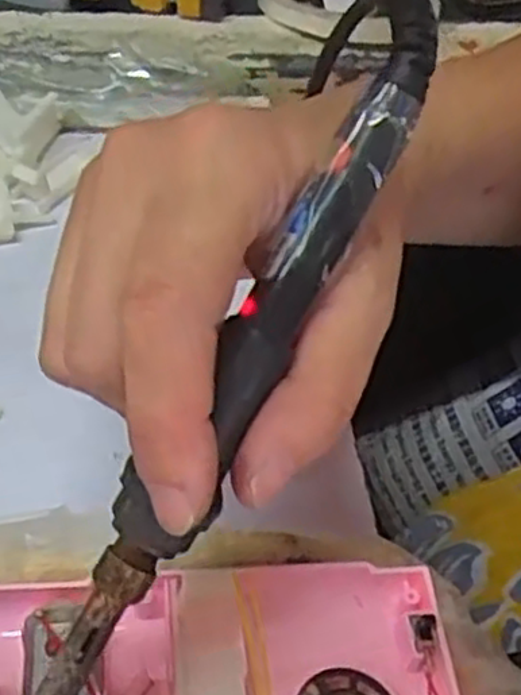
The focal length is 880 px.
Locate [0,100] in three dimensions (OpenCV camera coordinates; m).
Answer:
(-0.123, -0.117, 0.408)

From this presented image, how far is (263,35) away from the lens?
467 mm

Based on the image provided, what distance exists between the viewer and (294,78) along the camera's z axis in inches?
18.28

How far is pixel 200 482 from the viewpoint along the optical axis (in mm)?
176

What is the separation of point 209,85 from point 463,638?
11.71 inches

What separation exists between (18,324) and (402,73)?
19.4 cm

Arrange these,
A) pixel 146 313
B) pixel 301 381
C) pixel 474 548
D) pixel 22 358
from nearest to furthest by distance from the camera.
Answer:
pixel 146 313 < pixel 301 381 < pixel 22 358 < pixel 474 548

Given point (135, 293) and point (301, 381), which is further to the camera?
point (301, 381)

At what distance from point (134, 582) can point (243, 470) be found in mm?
34

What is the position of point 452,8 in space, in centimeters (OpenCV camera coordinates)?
(11.0, -19.4, 51.0)

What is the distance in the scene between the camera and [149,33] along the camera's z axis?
0.451m

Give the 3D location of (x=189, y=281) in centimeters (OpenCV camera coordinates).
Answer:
(-1.4, -1.3, 17.1)

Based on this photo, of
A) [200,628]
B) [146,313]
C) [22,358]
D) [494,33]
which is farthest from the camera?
[494,33]

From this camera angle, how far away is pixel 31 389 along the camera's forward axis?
0.321 metres

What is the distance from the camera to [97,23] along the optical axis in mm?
453

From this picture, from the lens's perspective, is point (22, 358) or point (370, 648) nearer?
point (370, 648)

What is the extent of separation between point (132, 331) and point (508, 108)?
0.186 metres

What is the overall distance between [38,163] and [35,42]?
0.259 feet

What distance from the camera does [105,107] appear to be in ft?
1.390

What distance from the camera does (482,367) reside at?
915mm

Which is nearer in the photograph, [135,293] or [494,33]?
[135,293]

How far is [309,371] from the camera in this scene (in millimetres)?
198

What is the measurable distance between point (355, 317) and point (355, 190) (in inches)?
1.15
